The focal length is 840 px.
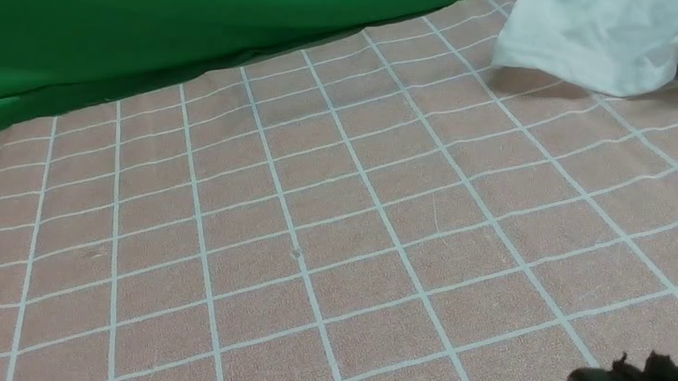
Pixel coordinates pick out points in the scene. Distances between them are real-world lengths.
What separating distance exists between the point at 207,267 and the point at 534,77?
250 millimetres

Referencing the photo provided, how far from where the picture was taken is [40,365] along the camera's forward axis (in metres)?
0.39

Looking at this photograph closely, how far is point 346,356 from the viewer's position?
1.176 feet

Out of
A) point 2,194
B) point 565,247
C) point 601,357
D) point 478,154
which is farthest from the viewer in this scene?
point 2,194

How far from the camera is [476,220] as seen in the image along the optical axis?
42.5 cm

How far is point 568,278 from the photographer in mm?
376

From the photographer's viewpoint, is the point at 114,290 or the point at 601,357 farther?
the point at 114,290

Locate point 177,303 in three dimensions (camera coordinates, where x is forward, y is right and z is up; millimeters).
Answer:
(410, -79, -56)

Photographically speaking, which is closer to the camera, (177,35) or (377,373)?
(377,373)

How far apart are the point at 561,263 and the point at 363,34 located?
32.1 centimetres

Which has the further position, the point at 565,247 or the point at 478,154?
the point at 478,154

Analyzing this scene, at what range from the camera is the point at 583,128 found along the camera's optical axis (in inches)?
19.00

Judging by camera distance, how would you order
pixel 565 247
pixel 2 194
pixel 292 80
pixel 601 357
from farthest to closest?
pixel 292 80
pixel 2 194
pixel 565 247
pixel 601 357

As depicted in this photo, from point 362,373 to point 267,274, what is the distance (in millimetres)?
90

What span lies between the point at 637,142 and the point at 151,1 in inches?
13.61

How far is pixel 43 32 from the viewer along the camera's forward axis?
0.60m

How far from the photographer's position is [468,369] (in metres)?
0.34

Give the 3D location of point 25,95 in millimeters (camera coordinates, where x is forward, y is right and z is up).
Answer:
(627, -233, 70)

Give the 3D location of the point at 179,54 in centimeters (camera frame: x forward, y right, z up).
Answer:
(63.8, -12.0, 10.2)

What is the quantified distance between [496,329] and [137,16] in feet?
1.25

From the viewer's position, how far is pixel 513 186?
0.45 meters

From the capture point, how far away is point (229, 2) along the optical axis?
2.029ft
